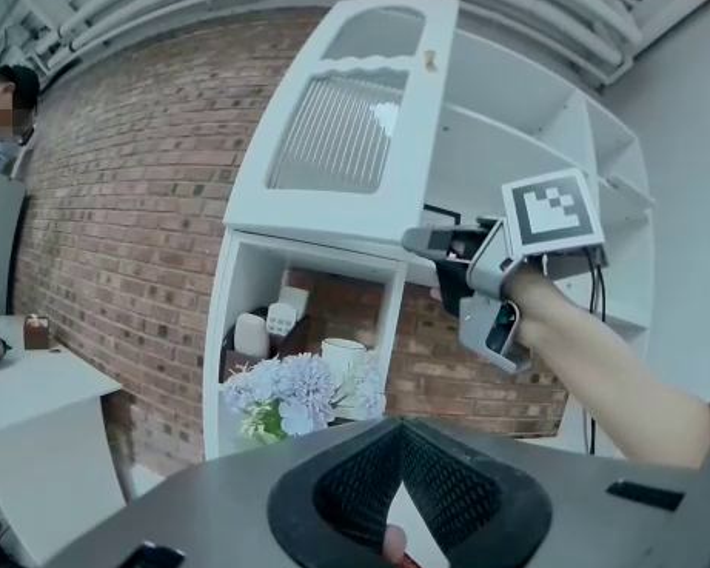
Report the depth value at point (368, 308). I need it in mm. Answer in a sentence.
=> Point (368, 308) lies at roughly 642 mm from the camera.
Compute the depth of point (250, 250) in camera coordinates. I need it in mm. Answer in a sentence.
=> The camera is separated from point (250, 250) by 397 mm.
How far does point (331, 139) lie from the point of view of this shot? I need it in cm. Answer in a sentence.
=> Relative to the camera, point (331, 139) sits at a depth of 35.6 cm.
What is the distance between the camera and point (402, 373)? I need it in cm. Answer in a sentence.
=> The camera is separated from point (402, 373) by 62.2 cm.
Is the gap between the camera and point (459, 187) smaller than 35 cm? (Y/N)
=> N
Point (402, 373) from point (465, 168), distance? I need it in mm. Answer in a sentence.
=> The distance from point (402, 373) to point (465, 168) is 581 mm.
